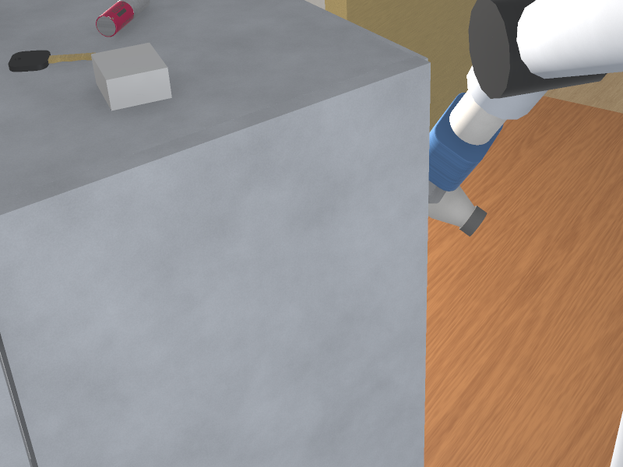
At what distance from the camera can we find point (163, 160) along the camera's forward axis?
49.3 centimetres

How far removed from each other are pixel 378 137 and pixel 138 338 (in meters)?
0.175

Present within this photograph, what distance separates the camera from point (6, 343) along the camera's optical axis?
19.13 inches

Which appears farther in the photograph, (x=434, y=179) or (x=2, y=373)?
(x=434, y=179)

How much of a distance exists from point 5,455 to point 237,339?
5.56 inches

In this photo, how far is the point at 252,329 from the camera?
580mm

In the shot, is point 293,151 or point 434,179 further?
point 434,179

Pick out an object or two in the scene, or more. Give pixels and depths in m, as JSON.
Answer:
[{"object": "block", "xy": [131, 76], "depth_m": 0.533}]

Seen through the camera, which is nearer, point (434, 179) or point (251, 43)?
point (251, 43)

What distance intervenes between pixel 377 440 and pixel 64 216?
1.041 feet

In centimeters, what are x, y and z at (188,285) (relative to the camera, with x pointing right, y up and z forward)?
(-6.6, -2.8, 53.7)

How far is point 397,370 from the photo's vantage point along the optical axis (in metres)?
0.677

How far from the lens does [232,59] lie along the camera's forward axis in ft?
1.929

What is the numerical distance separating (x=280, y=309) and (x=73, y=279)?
0.138 metres

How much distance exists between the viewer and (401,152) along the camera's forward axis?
1.926 feet

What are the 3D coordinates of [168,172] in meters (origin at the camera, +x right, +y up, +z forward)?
(-0.071, 0.030, 0.497)

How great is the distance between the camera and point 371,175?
0.581 m

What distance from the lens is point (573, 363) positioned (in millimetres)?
1322
